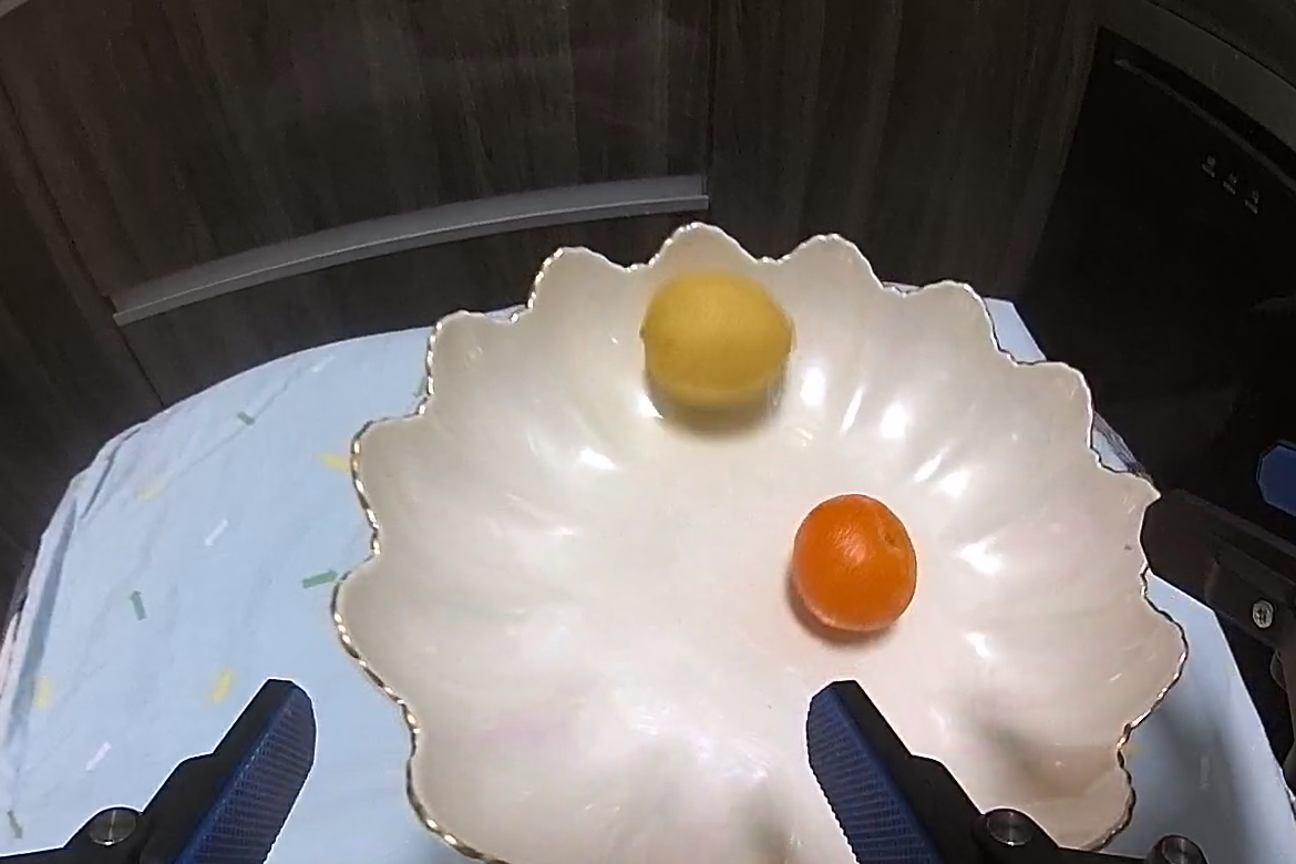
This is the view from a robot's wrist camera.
(1) From the camera's view, does the light blue cloth near 189,562 sit to the right or to the left of the white scalloped bowl near 571,607?
Solution: left
(2) Assuming the light blue cloth near 189,562 stays put, should the lemon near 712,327 be carried down or up in the picture to reach it?
Solution: down
(3) From the camera's view, to reach the light blue cloth near 189,562, which way must the lemon travel horizontally?
Solution: left
(4) Does the width of the lemon exceed 10 centimeters? Reply YES or NO.
Solution: NO
